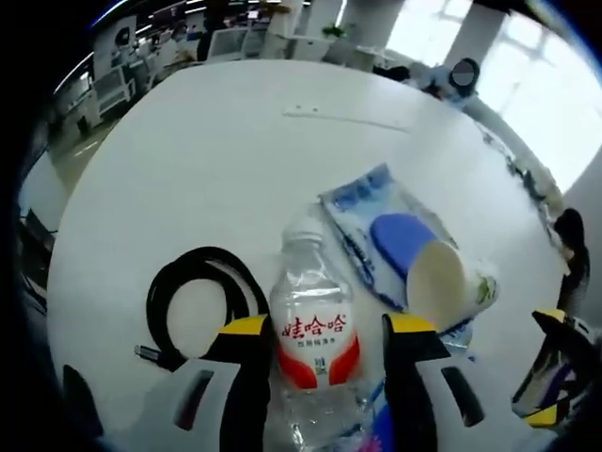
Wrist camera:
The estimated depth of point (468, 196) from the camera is 31 centimetres.
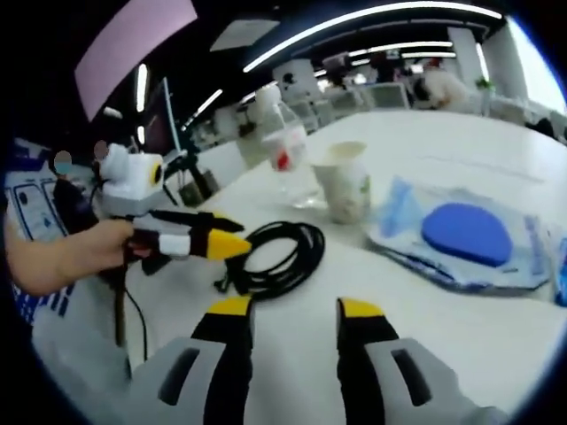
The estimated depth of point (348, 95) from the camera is 222 centimetres.
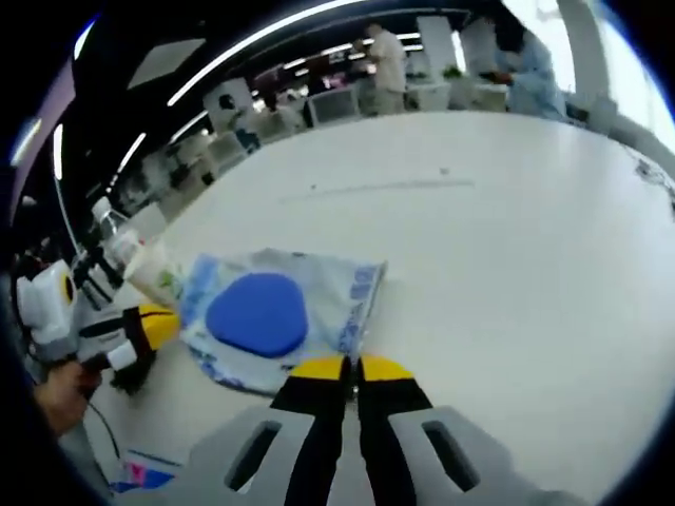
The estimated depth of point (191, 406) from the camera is 12 centimetres.
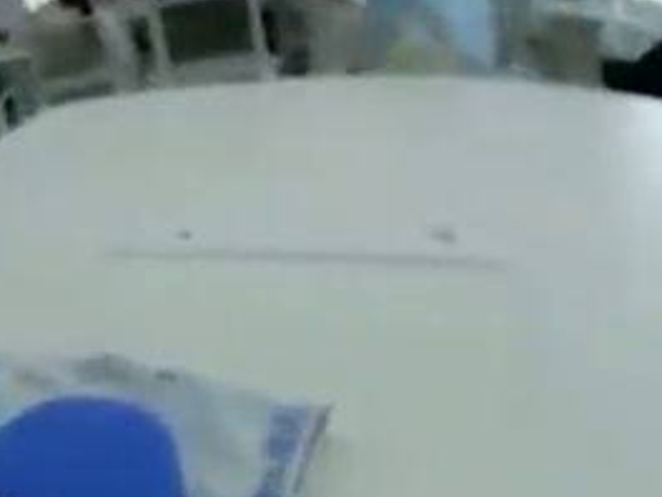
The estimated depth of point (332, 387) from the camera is 26 centimetres.
